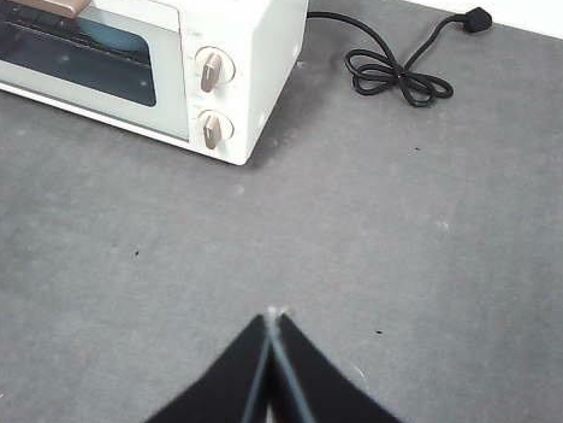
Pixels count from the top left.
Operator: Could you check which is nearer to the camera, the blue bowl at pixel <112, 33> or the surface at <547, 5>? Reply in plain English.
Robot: The blue bowl at pixel <112, 33> is in front.
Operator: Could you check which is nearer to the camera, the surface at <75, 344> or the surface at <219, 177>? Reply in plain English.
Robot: The surface at <75, 344> is in front.
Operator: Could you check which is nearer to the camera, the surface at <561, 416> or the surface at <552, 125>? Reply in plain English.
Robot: The surface at <561, 416> is in front.
